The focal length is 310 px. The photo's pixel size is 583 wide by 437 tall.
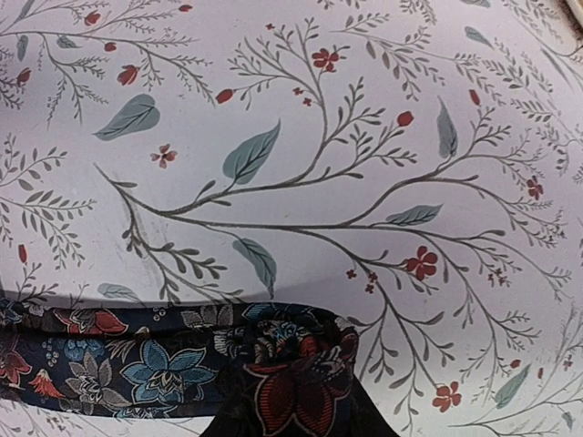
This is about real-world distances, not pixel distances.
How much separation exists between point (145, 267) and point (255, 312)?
51 millimetres

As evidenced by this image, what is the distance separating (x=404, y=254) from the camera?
132 mm

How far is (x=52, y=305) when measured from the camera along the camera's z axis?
4.54 inches

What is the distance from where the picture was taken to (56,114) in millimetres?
122

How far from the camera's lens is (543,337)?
137mm

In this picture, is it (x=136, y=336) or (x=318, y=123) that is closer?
(x=136, y=336)

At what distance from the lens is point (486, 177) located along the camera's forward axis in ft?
0.456

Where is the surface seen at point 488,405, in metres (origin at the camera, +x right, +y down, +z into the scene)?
(0.113, 0.109, 0.131)

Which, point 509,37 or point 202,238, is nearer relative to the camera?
point 202,238

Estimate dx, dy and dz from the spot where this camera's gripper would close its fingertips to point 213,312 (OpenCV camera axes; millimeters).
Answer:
(-34, -13, 27)

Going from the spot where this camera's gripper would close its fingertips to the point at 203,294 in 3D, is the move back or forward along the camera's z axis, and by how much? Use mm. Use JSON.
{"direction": "forward", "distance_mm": 30}

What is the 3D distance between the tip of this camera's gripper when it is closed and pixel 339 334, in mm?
30

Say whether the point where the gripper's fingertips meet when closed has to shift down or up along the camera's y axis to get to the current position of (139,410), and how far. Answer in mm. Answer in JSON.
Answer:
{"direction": "down", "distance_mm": 35}

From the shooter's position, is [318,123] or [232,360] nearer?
[232,360]

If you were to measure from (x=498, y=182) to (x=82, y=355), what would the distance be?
0.219m

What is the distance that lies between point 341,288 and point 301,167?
0.054 m

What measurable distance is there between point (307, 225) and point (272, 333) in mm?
46

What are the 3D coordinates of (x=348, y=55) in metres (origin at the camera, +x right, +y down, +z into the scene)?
(0.027, -0.079, 0.137)

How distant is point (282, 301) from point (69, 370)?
4.13 inches

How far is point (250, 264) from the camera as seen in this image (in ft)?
0.413

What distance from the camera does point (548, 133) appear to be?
14.7 cm

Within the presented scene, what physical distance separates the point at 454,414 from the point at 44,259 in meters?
0.226

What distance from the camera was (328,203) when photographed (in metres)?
0.130

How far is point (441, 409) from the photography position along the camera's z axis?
12.8 cm

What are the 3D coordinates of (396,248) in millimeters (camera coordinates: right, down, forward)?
(46, 14, 132)
